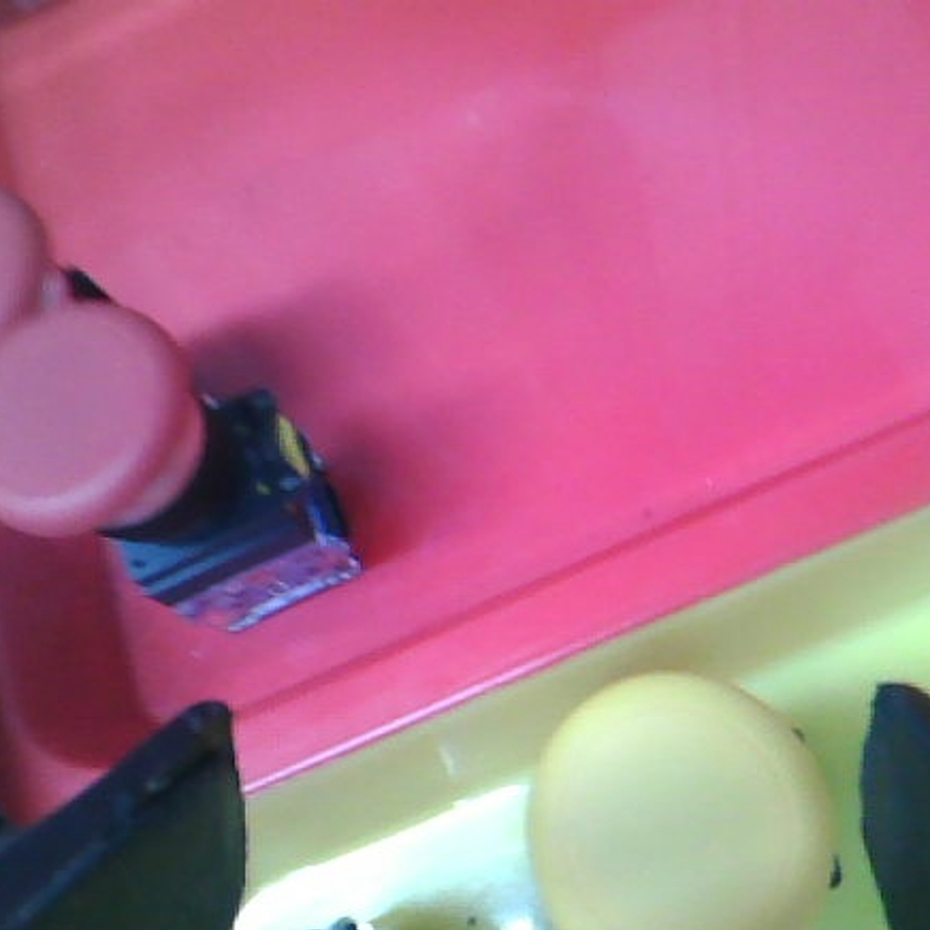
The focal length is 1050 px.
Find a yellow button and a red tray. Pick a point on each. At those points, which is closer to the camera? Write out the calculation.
Yellow button: pixel (683, 809), depth ≈ 13.1 cm
Red tray: pixel (634, 299), depth ≈ 24.0 cm
Compare the depths: 13.1 < 24.0
Answer: yellow button
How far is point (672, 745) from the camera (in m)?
0.133
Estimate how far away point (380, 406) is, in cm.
24.3
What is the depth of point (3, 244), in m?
0.175
